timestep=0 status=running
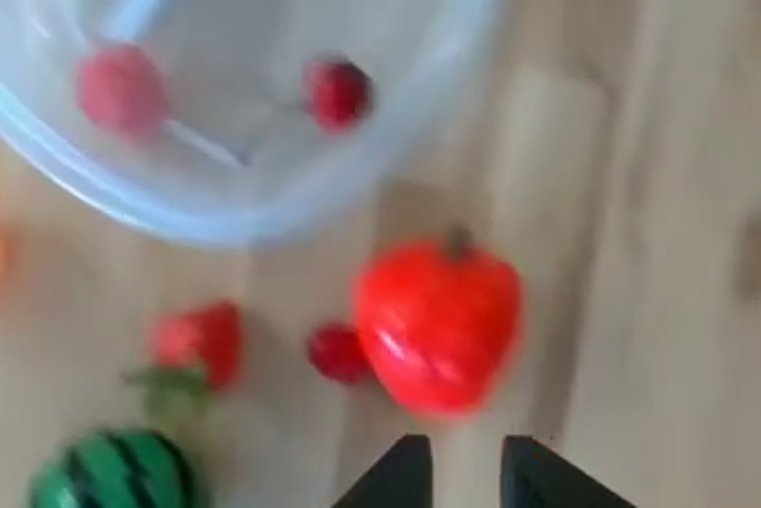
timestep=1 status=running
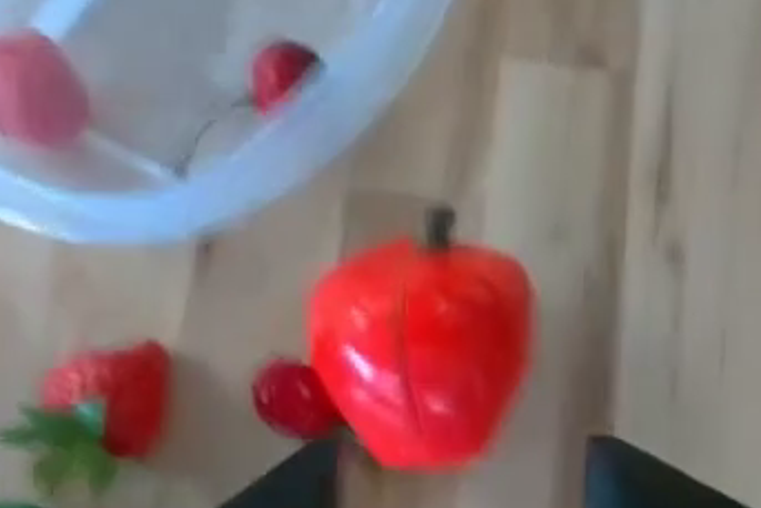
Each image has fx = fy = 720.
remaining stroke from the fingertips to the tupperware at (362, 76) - 14.7 centimetres
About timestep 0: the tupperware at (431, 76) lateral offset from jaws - left by 0.4 centimetres
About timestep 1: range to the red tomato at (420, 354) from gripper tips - 6.3 centimetres
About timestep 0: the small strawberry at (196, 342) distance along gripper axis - 13.6 centimetres
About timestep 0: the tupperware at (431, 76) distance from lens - 27.0 centimetres
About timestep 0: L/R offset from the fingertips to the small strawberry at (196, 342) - left by 8.5 centimetres
